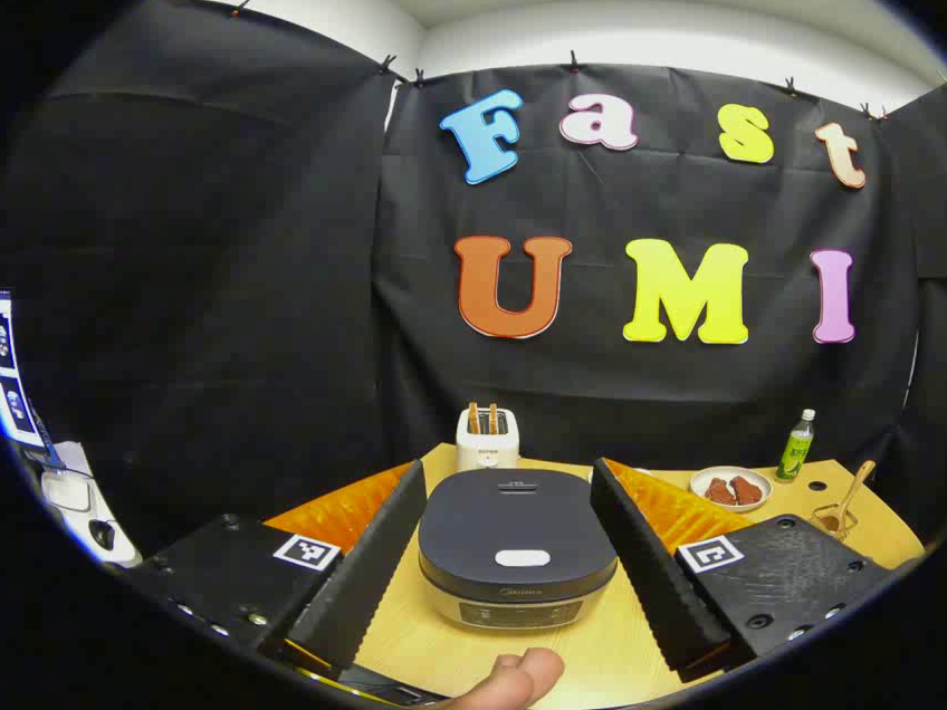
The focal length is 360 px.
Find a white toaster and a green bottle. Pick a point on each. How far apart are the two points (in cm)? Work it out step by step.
White toaster: at (486, 439), depth ≈ 59.8 cm
Green bottle: at (795, 444), depth ≈ 56.2 cm
Difference in the image plane ≈ 66.9 cm
Depth difference = 59.8 - 56.2 = 3.6 cm
Total distance = √(difference in the image plane² + depth difference²) = √(66.9² + 3.6²) = 67.0 cm
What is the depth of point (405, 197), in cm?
90.6
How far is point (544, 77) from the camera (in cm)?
87.6
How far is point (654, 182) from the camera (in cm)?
84.1
